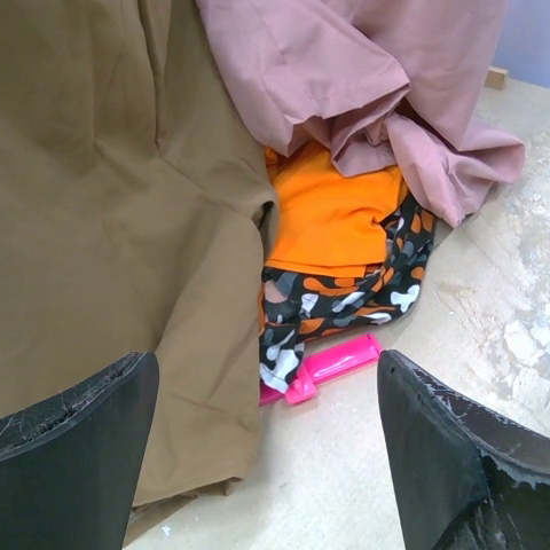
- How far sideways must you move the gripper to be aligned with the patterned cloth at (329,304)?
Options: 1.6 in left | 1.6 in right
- 1.6 in right
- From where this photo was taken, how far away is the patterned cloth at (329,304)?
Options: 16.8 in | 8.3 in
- 16.8 in
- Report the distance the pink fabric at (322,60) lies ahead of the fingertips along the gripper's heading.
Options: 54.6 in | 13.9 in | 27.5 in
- 13.9 in
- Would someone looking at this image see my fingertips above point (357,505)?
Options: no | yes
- yes
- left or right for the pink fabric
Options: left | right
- right
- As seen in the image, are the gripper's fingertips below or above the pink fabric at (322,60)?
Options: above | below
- below
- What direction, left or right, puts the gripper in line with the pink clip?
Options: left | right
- right
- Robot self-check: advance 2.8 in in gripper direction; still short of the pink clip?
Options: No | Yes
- Yes
